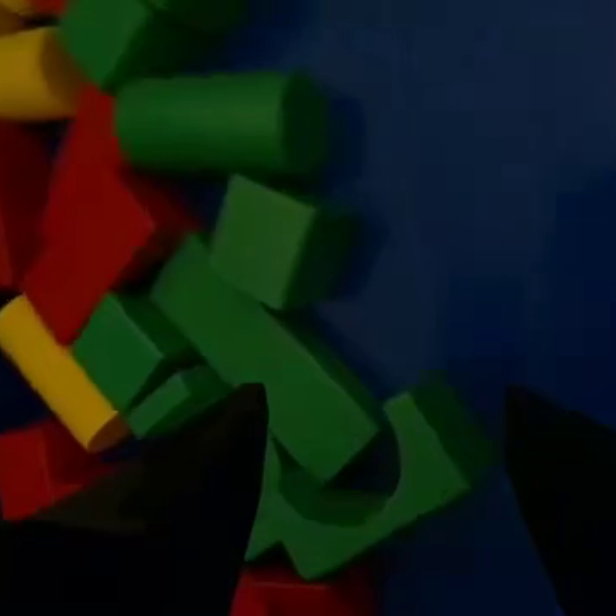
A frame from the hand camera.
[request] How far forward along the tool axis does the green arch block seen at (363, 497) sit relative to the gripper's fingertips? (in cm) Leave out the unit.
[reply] 4.5
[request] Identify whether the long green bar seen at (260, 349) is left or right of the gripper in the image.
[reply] left
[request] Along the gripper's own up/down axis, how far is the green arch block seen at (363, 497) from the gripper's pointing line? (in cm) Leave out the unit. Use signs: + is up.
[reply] -5.6
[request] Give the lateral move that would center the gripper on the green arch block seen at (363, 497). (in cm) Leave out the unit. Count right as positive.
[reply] -0.3
